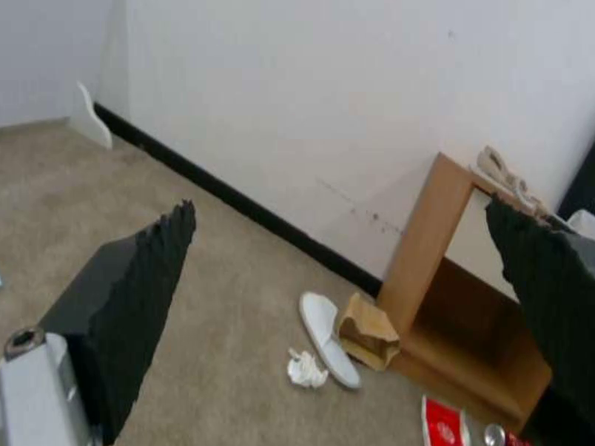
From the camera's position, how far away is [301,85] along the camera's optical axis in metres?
1.14

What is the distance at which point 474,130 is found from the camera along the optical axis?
1.10 metres

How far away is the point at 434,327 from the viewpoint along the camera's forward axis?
1.10m

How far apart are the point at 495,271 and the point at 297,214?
0.62 metres

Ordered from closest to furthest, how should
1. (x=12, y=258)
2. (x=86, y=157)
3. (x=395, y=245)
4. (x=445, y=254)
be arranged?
1. (x=12, y=258)
2. (x=445, y=254)
3. (x=86, y=157)
4. (x=395, y=245)

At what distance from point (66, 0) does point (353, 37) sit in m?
0.80

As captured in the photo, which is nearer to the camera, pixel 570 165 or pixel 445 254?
pixel 445 254

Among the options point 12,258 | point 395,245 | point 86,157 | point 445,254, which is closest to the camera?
point 12,258

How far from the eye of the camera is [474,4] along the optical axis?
102.1 centimetres

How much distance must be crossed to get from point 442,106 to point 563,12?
1.256 feet

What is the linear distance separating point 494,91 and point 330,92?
0.51 meters

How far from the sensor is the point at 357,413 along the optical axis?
769 millimetres

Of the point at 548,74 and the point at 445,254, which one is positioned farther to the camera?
the point at 548,74

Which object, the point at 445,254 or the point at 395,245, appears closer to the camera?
the point at 445,254

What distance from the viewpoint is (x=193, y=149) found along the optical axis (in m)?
1.23

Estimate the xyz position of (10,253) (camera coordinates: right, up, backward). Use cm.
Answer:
(-51.4, -4.1, -66.4)

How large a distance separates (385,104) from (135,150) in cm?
83.0

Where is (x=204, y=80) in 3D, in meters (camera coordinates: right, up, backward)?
(-0.300, 0.349, -1.175)

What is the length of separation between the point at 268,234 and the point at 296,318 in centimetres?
33.6

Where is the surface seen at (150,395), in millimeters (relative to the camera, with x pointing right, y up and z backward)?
(-233, -206, -584)

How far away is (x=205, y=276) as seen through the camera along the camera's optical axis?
88.2 centimetres

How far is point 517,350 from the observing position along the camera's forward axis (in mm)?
1042

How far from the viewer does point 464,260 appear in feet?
2.88
